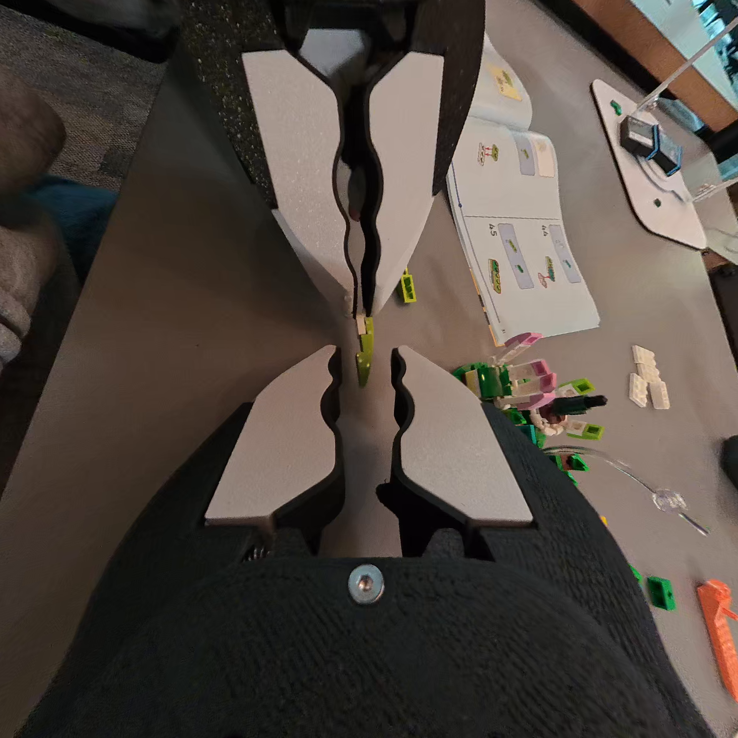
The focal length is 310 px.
1. Which has the lower depth value, the surface at (578, 297) or the surface at (575, 561)?
surface at (575, 561)
2. camera to the surface at (45, 253) distance pls
(Unit: cm)
12.7
3. which of the surface at (348, 436) and the surface at (142, 80) does the camera see from farther away
surface at (142, 80)
4. Please tell me the depth of the surface at (542, 216) as seen from the camera. (Unit: cm)
26.4
